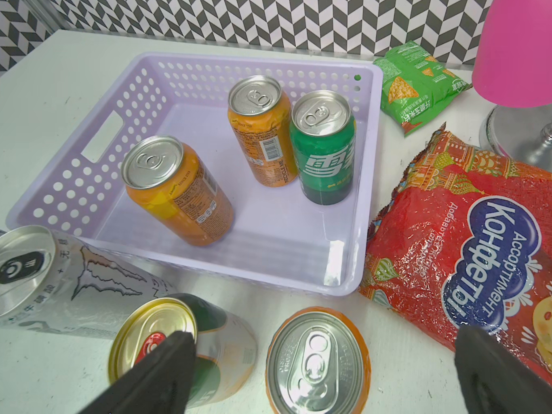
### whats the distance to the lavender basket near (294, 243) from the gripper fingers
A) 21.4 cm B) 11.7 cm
A

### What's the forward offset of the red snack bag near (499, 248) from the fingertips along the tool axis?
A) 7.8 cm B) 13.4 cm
B

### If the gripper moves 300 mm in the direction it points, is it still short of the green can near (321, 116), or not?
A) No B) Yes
A

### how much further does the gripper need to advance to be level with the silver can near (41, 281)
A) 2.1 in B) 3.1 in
A

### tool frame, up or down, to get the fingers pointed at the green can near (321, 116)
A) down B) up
B

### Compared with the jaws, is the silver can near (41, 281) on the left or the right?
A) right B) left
B

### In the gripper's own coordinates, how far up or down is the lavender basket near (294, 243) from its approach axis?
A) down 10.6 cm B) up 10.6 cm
A

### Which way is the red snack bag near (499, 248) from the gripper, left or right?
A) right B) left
A

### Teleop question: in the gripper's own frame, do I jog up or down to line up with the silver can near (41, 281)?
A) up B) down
B

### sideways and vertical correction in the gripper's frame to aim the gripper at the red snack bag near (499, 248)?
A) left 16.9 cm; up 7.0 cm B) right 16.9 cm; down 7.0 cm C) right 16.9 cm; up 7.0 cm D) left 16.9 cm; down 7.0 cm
B

